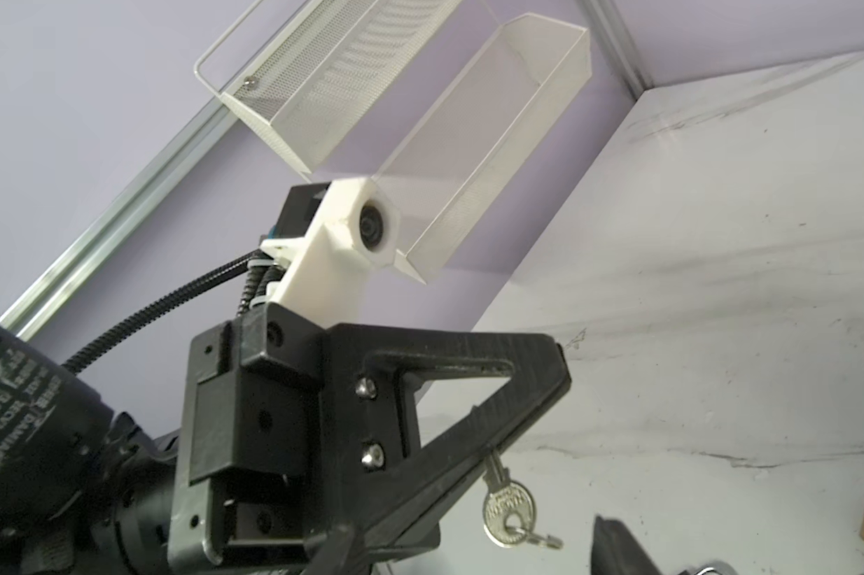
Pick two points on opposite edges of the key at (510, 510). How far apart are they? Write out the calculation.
Real size ≈ 1.7 cm
Endpoints: (484, 527), (532, 496)
Size in the image = √((532 - 484)² + (527 - 496)²) = 57 px
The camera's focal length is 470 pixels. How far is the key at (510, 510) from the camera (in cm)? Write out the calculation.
Depth = focal length × real size / size in the image = 470 × 1.7 / 57 = 14.0 cm
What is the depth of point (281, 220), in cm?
21.0
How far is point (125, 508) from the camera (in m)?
0.159
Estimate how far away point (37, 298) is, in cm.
45.0
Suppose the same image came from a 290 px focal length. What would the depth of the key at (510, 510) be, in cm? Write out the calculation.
Depth = focal length × real size / size in the image = 290 × 1.7 / 57 = 8.6 cm
